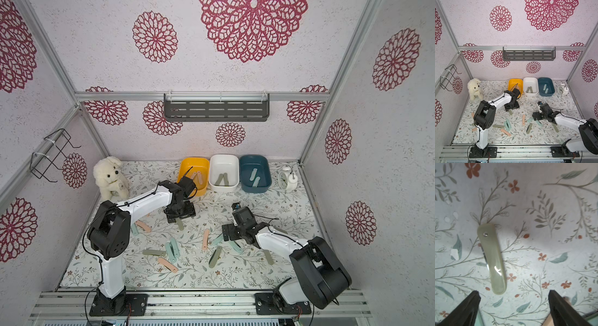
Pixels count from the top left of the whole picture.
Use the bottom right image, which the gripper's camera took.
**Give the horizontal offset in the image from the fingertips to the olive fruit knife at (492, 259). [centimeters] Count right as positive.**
-3.4

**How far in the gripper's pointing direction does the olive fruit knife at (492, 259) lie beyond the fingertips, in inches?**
1.7

